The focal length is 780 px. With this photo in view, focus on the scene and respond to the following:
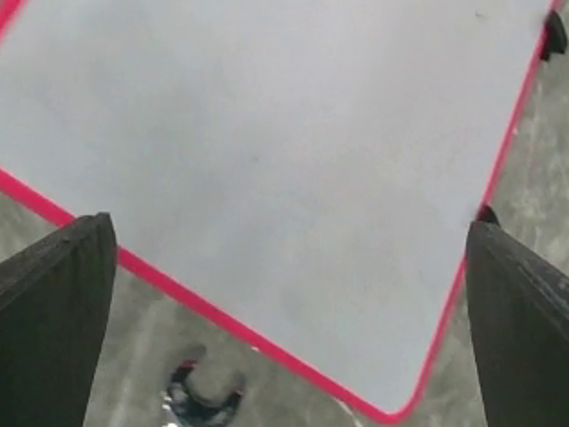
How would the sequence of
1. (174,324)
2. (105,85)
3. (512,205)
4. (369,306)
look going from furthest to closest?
(512,205) > (174,324) > (369,306) > (105,85)

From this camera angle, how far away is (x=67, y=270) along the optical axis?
0.123 m

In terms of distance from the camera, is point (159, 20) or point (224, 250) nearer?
point (159, 20)

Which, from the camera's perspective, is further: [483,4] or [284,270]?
[483,4]

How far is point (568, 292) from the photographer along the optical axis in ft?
0.341

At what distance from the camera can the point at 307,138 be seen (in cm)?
36.1

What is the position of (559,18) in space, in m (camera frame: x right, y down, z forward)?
(0.187, -0.132, 0.512)

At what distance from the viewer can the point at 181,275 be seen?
12.47 inches

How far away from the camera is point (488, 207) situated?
48.1 centimetres

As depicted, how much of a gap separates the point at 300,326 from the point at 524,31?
0.259 metres

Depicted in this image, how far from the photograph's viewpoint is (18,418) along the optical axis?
0.350 feet

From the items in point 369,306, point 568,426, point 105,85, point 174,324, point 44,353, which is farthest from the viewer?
point 174,324

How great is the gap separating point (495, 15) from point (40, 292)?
0.414 m

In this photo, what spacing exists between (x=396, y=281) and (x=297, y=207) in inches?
3.45

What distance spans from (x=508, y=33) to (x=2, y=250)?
1.065 feet

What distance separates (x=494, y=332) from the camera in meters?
0.124

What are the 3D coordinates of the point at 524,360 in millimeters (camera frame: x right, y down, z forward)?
(33, 20, 106)

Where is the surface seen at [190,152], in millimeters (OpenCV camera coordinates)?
(-37, -25, 314)

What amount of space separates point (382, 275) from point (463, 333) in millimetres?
102

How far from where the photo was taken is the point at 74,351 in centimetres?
12.8

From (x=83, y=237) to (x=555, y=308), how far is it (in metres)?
0.075

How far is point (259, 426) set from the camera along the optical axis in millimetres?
436

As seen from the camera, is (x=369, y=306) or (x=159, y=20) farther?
(x=369, y=306)
